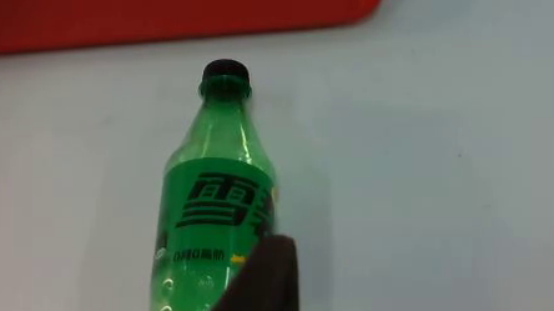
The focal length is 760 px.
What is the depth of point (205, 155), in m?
0.394
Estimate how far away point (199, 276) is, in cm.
35.0
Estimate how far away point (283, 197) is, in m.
0.444
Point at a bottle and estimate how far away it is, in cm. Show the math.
Position in the image: (216, 201)
Edges: (161, 204), (274, 218)
Apparent size = sqrt((274 - 161)^2 + (218 - 204)^2) = 114 px
Physical size ≈ 5.7 cm
Depth = focal length * physical size / apparent size = 760 * 5.7 / 114 = 38.0 cm
